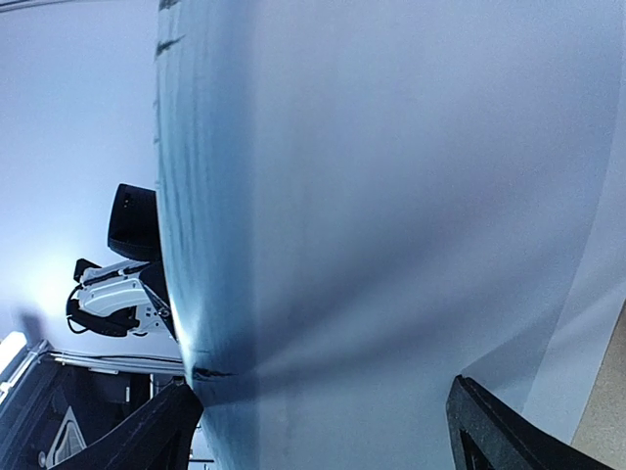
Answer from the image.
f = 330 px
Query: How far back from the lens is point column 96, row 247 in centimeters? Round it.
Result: roughly 74 cm
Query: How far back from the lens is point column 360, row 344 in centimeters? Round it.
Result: roughly 9 cm
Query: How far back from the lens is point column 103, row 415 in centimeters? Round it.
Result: roughly 91 cm
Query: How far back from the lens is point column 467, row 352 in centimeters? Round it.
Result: roughly 10 cm
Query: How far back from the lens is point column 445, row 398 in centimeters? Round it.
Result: roughly 10 cm
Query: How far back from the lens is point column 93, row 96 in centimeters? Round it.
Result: roughly 66 cm
